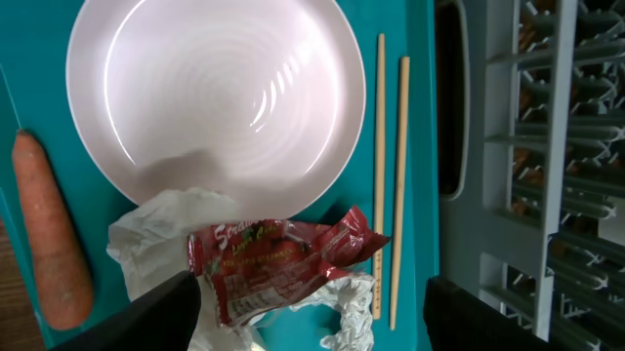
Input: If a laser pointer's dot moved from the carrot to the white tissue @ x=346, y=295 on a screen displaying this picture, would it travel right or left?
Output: right
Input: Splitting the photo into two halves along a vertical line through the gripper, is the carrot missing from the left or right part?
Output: right
